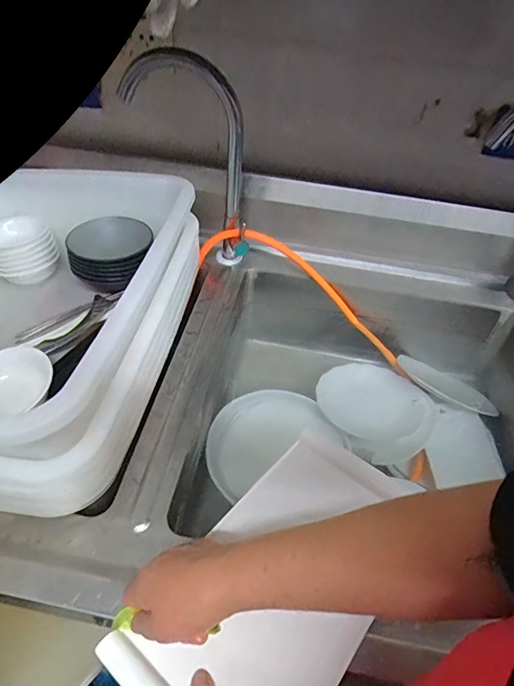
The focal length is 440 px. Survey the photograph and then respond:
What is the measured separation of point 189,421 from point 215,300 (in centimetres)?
22.7

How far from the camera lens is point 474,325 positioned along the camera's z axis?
820 mm

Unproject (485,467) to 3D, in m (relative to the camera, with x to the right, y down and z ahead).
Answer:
(0.365, 0.199, 0.705)

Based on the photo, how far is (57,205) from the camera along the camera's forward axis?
0.756 metres

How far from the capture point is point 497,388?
82.6cm

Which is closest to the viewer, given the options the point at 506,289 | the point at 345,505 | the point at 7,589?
the point at 7,589

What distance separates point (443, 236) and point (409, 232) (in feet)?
0.204

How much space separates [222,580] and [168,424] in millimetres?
263

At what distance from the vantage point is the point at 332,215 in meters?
0.801

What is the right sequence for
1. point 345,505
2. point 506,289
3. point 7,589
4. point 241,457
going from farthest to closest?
point 506,289 > point 241,457 > point 345,505 > point 7,589

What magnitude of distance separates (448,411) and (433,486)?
0.138m

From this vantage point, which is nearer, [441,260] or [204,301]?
[204,301]

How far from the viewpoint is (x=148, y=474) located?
1.700ft

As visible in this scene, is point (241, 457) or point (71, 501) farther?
point (241, 457)

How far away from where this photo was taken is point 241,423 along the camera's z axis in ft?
2.404

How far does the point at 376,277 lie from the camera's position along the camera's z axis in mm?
837

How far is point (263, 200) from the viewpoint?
2.719 ft

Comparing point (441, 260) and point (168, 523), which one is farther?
point (441, 260)

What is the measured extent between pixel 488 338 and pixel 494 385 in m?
0.090

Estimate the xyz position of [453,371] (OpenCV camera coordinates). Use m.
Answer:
(0.381, 0.055, 0.855)

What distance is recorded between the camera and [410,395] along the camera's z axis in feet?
2.599

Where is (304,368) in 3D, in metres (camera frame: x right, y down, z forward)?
(0.094, 0.050, 0.869)

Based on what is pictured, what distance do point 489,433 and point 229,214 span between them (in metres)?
0.582
